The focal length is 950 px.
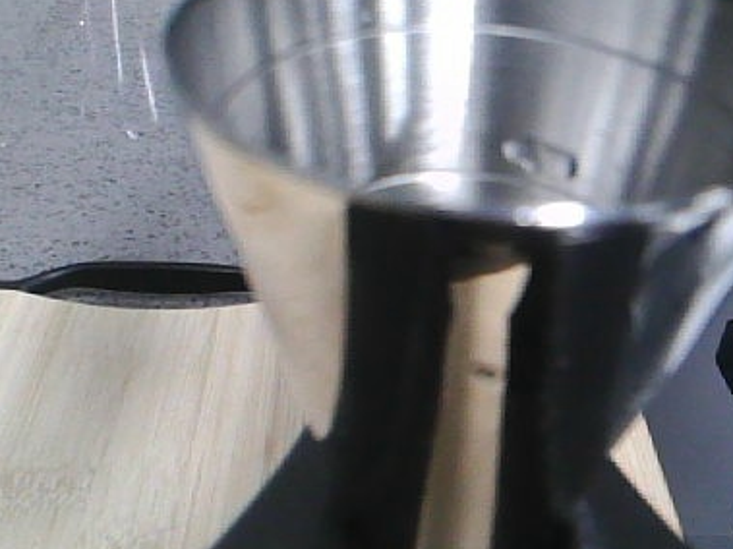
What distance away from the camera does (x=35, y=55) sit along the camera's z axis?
1.475 feet

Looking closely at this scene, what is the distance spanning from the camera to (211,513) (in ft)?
0.763

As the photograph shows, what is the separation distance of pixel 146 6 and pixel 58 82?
0.308ft

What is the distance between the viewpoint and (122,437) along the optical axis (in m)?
0.249

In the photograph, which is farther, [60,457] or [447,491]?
[60,457]

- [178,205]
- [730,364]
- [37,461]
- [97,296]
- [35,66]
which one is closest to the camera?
[37,461]

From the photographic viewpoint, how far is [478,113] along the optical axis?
0.122 metres

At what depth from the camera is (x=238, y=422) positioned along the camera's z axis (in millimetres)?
254

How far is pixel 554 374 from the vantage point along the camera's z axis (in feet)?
0.220

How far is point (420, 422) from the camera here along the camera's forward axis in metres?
0.072

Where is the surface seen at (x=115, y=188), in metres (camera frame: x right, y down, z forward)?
(-0.094, -0.033, 0.367)

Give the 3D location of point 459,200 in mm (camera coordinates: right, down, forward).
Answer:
(12, -10, 125)

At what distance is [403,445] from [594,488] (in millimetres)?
19

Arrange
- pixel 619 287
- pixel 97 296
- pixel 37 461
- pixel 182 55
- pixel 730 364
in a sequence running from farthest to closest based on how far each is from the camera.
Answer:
pixel 730 364
pixel 97 296
pixel 37 461
pixel 182 55
pixel 619 287

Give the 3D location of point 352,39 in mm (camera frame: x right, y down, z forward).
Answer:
(-2, -28, 114)

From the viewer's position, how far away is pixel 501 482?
7.5 cm

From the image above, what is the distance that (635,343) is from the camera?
6.8cm

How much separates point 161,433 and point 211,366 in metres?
0.026

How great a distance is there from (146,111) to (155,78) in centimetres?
3.2

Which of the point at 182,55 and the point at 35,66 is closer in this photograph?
the point at 182,55

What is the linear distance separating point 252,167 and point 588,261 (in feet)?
0.079

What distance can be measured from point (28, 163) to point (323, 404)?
12.85 inches
